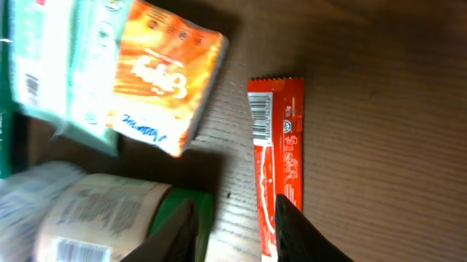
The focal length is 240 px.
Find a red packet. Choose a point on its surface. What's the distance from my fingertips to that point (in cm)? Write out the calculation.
Where the fingertips would meet: at (230, 216), depth ≈ 9.5 cm
Red packet: at (274, 94), depth ≈ 14.1 cm
Forward = object depth − fingertip depth = 14.1 − 9.5 = 4.6 cm
Right of the fingertips ≈ 2.6 cm
Down from the fingertips ≈ -5.6 cm
Total distance = √(forward² + right² + down²) = √(4.6² + 2.6² + (-5.6)²) = 7.7 cm
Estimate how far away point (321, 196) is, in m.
0.161
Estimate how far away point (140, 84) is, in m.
0.127
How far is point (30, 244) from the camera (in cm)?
12.2
